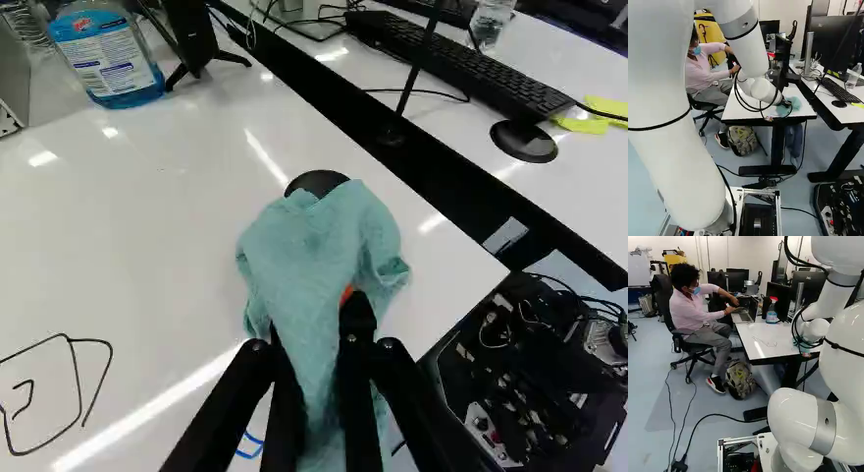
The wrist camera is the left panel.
Operator: Report the depth value at the green towel at (308, 237).
Robot: The camera is separated from the green towel at (308, 237) by 15 cm.
Operator: Report the depth value at the black drawing at (73, 369).
Robot: The camera is separated from the black drawing at (73, 369) by 19 cm.
Operator: Report the depth value at point (459, 359).
Robot: The camera is separated from point (459, 359) by 77 cm.
Operator: Report the depth value at the bench at (177, 216).
Robot: The camera is separated from the bench at (177, 216) by 26 cm.
